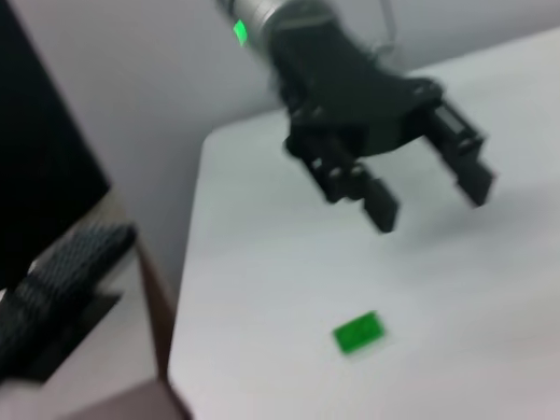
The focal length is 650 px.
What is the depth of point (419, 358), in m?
0.392
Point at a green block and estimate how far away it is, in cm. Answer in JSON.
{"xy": [357, 332], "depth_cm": 41.2}
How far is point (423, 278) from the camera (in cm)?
44.9
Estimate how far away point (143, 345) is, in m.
0.776
